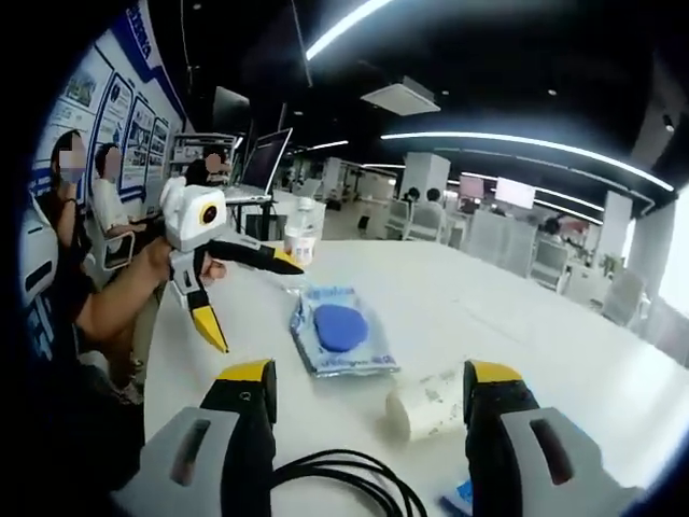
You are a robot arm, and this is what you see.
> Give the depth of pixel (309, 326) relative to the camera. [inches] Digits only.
12.8
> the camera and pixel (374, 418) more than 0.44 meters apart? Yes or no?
No
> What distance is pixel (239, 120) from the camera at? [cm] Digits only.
121.5
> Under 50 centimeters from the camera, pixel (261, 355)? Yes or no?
Yes
